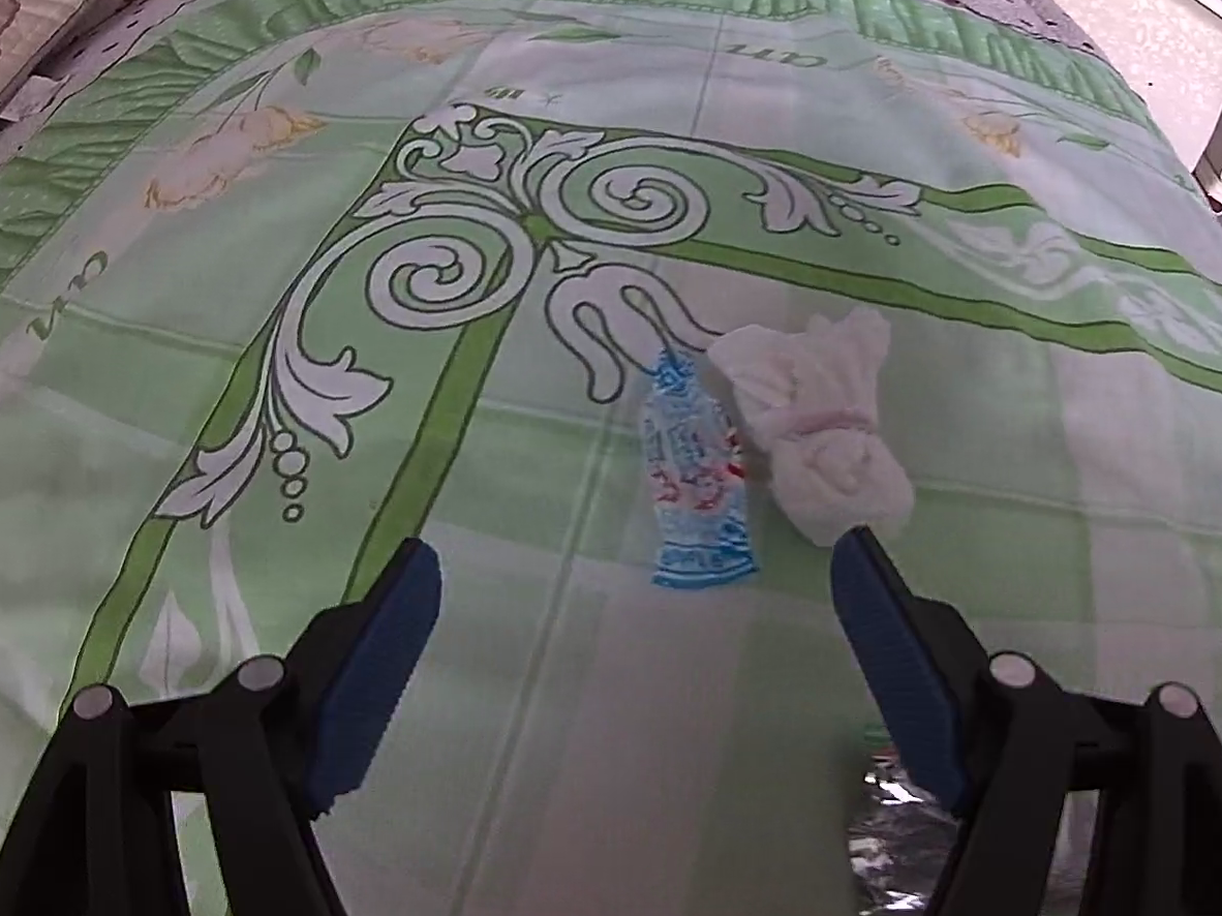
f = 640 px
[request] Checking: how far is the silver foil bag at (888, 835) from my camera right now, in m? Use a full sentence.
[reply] Relative to the camera, the silver foil bag at (888, 835) sits at a depth of 0.129 m.
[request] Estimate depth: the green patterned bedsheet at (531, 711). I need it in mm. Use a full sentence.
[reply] The green patterned bedsheet at (531, 711) appears at a camera distance of 150 mm.
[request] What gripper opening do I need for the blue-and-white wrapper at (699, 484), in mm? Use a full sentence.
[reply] The width across the blue-and-white wrapper at (699, 484) works out to 28 mm.
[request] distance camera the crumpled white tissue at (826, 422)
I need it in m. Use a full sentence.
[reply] In camera coordinates, the crumpled white tissue at (826, 422) has a depth of 0.175 m.
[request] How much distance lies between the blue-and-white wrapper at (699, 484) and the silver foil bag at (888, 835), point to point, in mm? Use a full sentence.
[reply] In the real scene, the blue-and-white wrapper at (699, 484) and the silver foil bag at (888, 835) are separated by 118 mm, point to point.
